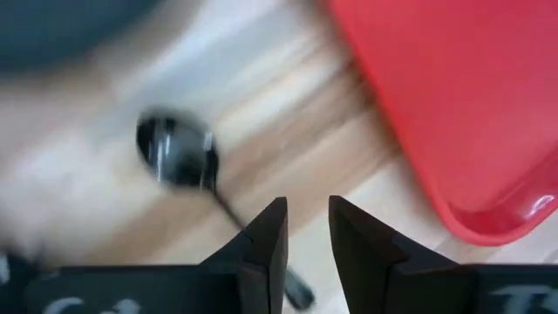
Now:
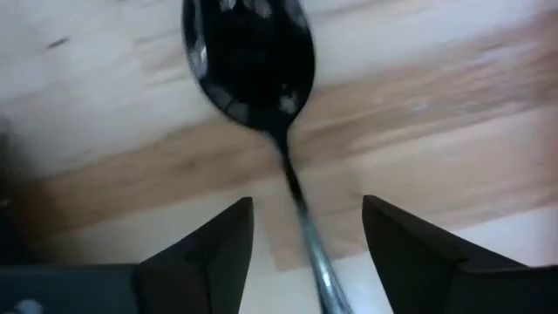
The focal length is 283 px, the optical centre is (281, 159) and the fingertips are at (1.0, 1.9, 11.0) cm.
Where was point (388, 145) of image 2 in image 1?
[272, 174]
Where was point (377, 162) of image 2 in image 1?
[270, 186]
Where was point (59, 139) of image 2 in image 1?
[78, 237]
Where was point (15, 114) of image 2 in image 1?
[46, 233]
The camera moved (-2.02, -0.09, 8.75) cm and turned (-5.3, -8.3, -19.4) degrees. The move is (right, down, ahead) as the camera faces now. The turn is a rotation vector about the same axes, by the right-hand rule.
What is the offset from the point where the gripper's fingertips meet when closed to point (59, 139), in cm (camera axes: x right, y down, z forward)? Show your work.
Match in image 1: (78, 237)
Lens distortion: small
With the camera's turn undone = (78, 237) rotated by (5.3, 8.3, 19.4) degrees = (127, 146)
Parallax in x = 127 - 59 = 68 px
Pixels from centre = 127 - 281 = -154 px
Depth = (focal length * move right - pixels from centre * move ahead) / parallax = (283 * (-2.02) - (-154) * 8.75) / 68 = (-571.66 - (-1347.5)) / 68 = 775.84 / 68 = 11.4 cm
Right of the camera ≈ -9.1 cm
Down from the camera ≈ -0.8 cm
From the fingertips = (right, down, depth) - fingertips = (-9.1, -0.8, 11.4) - (1.0, 1.9, 11.0) = (-10.1, -2.7, 0.4) cm
Would closing now pinch that exact spot? no
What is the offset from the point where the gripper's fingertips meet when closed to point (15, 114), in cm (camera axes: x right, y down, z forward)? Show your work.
Match in image 1: (46, 233)
Lens distortion: small
With the camera's turn undone = (46, 233) rotated by (5.3, 8.3, 19.4) degrees = (103, 134)
Parallax in x = 103 - 15 = 88 px
Pixels from centre = 103 - 281 = -178 px
Depth = (focal length * move right - pixels from centre * move ahead) / parallax = (283 * (-2.02) - (-178) * 8.75) / 88 = (-571.66 - (-1557.5)) / 88 = 985.84 / 88 = 11.2 cm
Right of the camera ≈ -10.7 cm
Down from the camera ≈ -1.8 cm
From the fingertips = (right, down, depth) - fingertips = (-10.7, -1.8, 11.2) - (1.0, 1.9, 11.0) = (-11.7, -3.7, 0.2) cm
Would closing now pinch that exact spot? no
